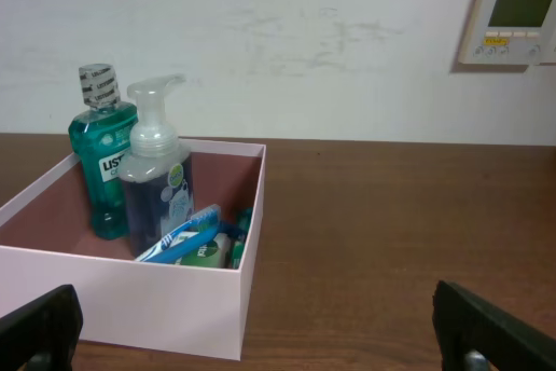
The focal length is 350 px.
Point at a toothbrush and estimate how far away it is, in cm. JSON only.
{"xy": [204, 220], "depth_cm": 35.8}
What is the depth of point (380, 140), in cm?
62.8
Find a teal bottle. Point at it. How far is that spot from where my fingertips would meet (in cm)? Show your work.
Where the fingertips would meet: at (247, 304), depth ~ 9.5 cm
Teal bottle: at (101, 126), depth ~ 32.6 cm
Ahead = object depth - fingertip depth = 32.6 - 9.5 = 23.1 cm
Right of the fingertips ~ -13.6 cm
Down from the fingertips ~ -8.1 cm
Distance = sqrt(ahead**2 + right**2 + down**2) = sqrt(23.1**2 + (-13.6)**2 + (-8.1)**2) = 28.0 cm
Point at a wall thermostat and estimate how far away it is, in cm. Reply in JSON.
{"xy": [517, 18], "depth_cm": 51.4}
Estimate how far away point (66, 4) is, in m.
0.54
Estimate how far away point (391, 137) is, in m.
0.63
